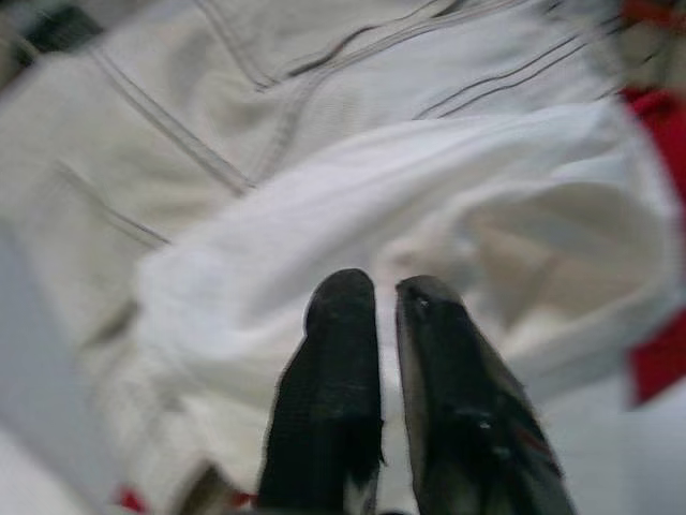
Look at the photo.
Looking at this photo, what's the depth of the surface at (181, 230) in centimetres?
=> 22.3 cm.
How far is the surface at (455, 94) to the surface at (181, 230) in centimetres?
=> 14.8 cm.
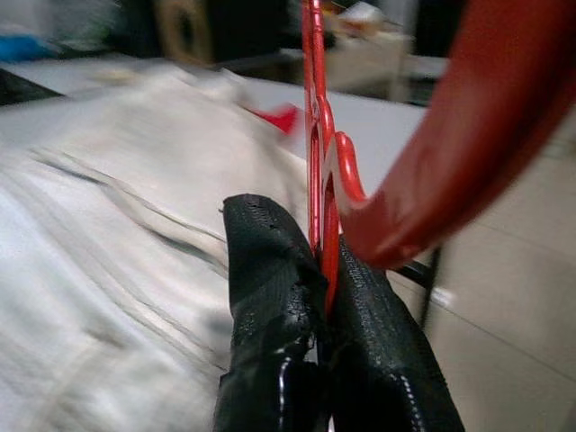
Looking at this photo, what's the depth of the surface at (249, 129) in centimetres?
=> 26.0 cm.
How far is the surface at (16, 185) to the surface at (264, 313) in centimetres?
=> 19.7 cm.
